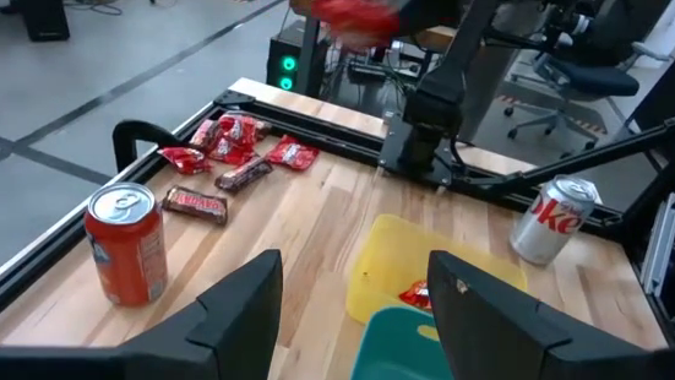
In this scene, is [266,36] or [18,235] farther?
[266,36]

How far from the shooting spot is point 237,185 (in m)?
0.576

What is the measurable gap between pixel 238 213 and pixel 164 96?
7.452ft

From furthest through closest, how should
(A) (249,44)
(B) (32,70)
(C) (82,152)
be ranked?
1. (A) (249,44)
2. (B) (32,70)
3. (C) (82,152)

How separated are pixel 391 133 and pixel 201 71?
8.173 feet

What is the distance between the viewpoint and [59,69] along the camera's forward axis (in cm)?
251.1

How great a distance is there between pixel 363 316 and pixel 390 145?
36.6 centimetres

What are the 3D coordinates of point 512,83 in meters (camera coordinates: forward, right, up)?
(3.519, 1.521, 0.920)

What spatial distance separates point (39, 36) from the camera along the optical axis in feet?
9.089

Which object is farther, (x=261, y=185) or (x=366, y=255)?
(x=261, y=185)

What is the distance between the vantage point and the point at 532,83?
11.392ft

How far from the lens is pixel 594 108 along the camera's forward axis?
3.574 meters

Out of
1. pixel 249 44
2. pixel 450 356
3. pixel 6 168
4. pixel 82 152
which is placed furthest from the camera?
pixel 249 44

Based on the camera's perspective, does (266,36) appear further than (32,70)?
Yes

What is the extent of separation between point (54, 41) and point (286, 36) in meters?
1.867

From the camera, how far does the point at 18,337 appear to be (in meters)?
0.354

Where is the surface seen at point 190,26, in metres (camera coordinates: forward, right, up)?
(3.511, -1.309, 1.453)

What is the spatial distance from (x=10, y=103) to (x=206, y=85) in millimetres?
1111

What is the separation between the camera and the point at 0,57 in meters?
2.473

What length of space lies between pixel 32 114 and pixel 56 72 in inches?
21.38

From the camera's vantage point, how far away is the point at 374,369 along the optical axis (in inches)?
15.50

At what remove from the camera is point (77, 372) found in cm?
3.3

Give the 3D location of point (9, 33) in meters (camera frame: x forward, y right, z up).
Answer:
(2.751, -2.339, 1.113)
